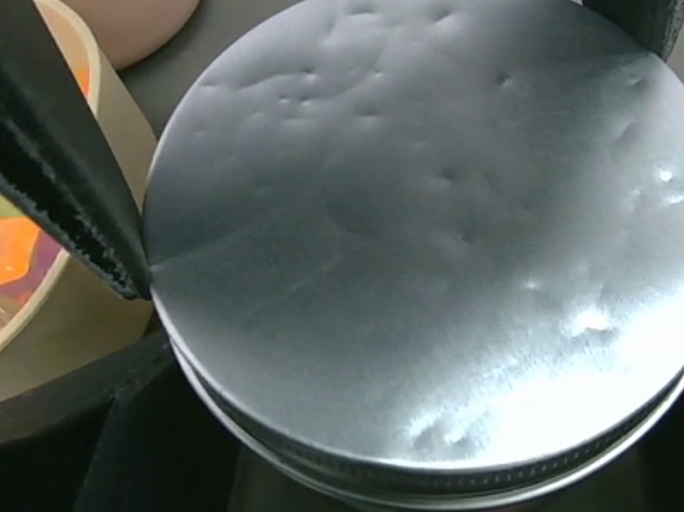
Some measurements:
Question: What is the distance that the fingertips are from the round silver-lidded jar? Reply in plain English.
Answer: 66 millimetres in a straight line.

